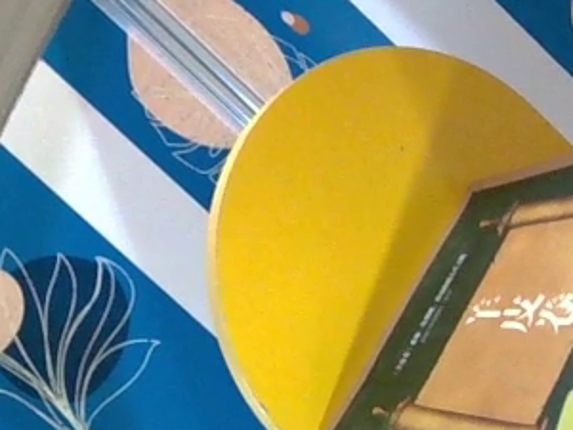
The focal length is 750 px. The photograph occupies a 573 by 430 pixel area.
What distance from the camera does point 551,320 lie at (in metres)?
0.250

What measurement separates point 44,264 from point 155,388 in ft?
0.618

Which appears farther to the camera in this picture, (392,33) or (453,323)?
(392,33)

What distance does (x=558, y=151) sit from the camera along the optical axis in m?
0.378

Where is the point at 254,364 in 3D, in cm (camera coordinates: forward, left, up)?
(30.1, 1.3, -5.8)

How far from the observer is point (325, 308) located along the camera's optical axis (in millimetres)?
317

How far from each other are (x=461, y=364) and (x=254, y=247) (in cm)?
8.9

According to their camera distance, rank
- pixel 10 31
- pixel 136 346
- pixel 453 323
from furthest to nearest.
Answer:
pixel 136 346 > pixel 453 323 > pixel 10 31

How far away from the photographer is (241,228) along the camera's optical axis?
30.7 cm

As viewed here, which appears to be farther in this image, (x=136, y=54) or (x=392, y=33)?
(x=136, y=54)

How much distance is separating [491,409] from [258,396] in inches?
3.63

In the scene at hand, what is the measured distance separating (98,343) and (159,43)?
361 mm

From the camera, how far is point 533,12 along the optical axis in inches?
22.92

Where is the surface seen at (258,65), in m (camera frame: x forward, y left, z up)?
(0.866, 0.033, 0.173)

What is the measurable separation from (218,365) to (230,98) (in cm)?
31.9

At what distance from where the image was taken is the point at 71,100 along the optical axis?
853 mm

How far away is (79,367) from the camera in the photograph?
2.694 feet

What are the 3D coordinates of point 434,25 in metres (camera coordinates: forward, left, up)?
(0.653, -0.124, 0.161)

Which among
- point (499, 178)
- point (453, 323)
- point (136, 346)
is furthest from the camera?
point (136, 346)

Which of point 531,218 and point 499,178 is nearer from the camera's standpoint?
point 531,218

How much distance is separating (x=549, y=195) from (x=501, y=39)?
0.357 m

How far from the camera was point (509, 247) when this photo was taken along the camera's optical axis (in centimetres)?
29.7

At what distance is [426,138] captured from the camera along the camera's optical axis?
34.9cm
